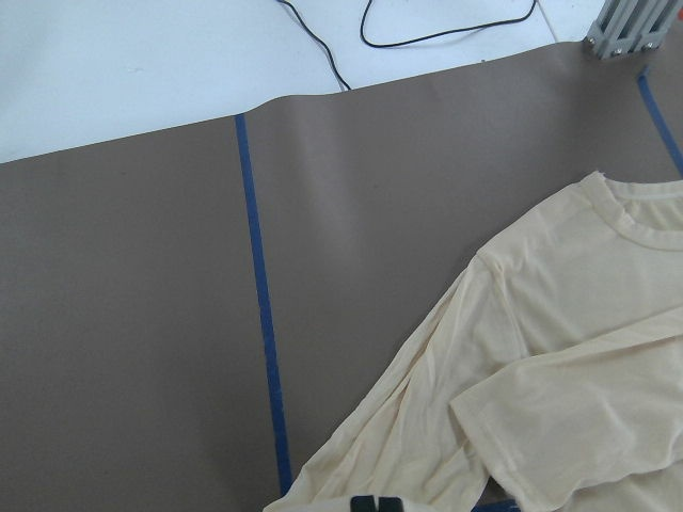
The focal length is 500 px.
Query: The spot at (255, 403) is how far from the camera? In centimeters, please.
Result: 40.5 centimeters
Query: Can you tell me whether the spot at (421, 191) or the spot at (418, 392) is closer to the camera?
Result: the spot at (418, 392)
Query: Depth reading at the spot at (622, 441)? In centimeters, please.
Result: 36.7 centimeters
